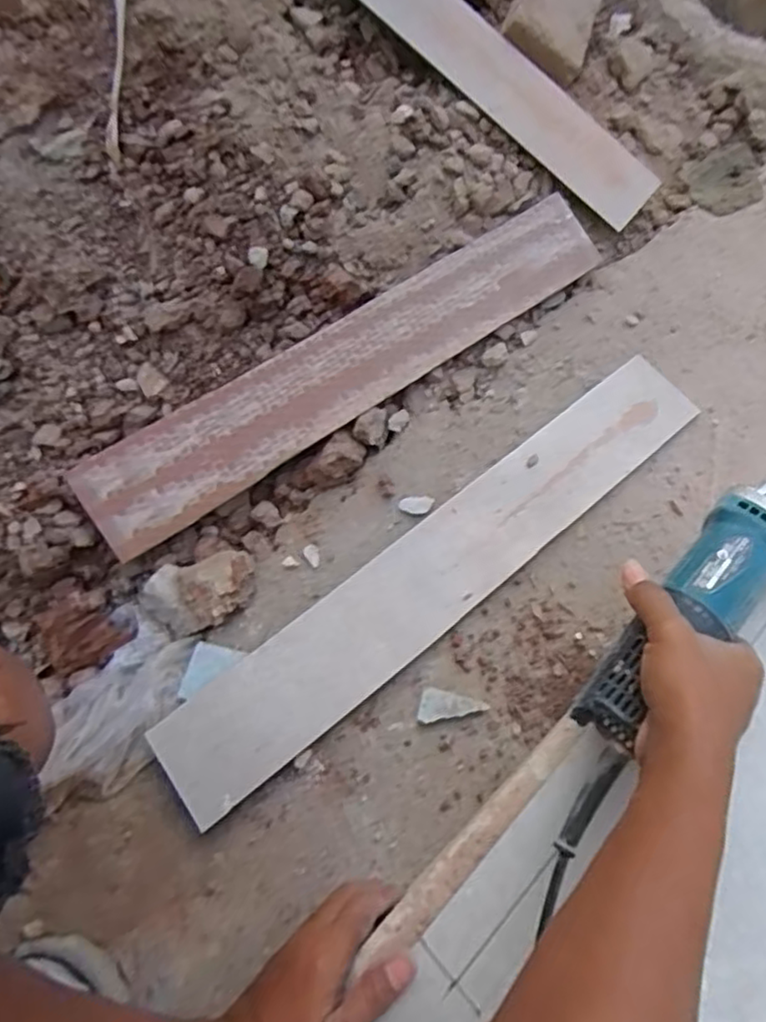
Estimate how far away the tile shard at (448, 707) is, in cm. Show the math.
Endpoints: (419, 698), (486, 711)
Physical size ≈ 5.9 cm
Size in pixels = √((486 − 419)² + (711 − 698)²) = 68 px
Focal length ≈ 660 px
Distance = focal length × physical size ÷ size in pixels = 660 × 5.9 ÷ 68 = 57.3 cm
